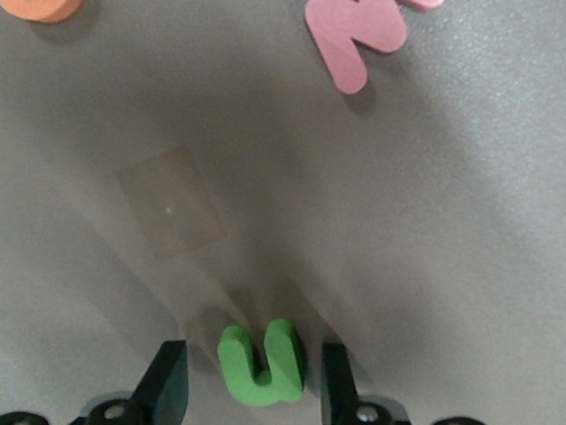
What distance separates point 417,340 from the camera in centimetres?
15.3

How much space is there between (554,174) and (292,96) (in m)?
0.074

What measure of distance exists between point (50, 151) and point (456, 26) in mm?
118

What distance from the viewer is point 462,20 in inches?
4.97

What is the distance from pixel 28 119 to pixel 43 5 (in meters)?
0.034

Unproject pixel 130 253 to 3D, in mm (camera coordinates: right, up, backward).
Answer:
(-46, -12, -154)

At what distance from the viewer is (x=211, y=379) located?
0.164 m

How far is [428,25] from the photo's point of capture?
0.418ft

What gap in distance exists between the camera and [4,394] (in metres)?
0.173

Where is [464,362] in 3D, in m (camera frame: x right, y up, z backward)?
(0.055, -0.045, -0.154)

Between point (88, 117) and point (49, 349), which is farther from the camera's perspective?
point (49, 349)

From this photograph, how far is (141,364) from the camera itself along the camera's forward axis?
165mm

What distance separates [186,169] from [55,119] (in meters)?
0.040

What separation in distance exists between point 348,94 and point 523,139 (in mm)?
48

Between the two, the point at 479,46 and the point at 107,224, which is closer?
the point at 479,46

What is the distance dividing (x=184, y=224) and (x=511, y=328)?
101 millimetres

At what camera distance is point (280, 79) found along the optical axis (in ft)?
0.443

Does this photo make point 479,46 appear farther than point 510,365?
No

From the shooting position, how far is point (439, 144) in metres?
0.136

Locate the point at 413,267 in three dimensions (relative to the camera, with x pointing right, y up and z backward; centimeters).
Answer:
(3.8, -1.6, -14.6)

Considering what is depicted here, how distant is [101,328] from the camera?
0.163 metres
